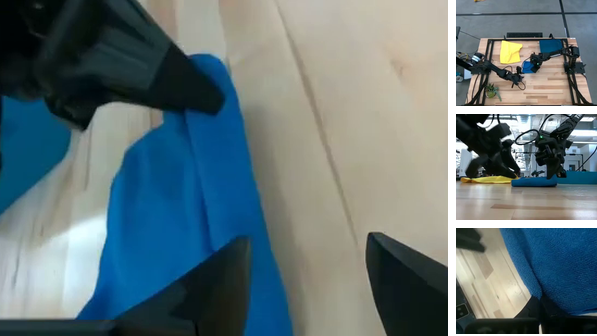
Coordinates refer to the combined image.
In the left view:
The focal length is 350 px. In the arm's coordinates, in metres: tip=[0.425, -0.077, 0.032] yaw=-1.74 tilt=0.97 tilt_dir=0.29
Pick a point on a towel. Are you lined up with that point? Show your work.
Towel: pixel (190, 218)
Where the gripper would land, going straight down: (355, 276)
Error right in the image ≈ -0.083 m
Error up in the image ≈ 0.040 m
Image right, in the arm's axes = (cos(yaw), sin(yaw)) = (cos(-1.74), sin(-1.74)) = (-0.168, -0.986)
Image up, in the arm's axes = (-sin(yaw), cos(yaw)) = (0.986, -0.168)
Move = error right × image right + error up × image up = -0.083 × (-0.168, -0.986) + 0.040 × (0.986, -0.168) = (0.053, 0.075) m
New position = tip + move = (0.425, -0.077) + (0.053, 0.075) = (0.478, -0.002) m
Distance to move = √(0.053² + 0.075²) = 0.092 m
Lined up (within 0.02 m)? 0.092 ≥ 0.02, so no
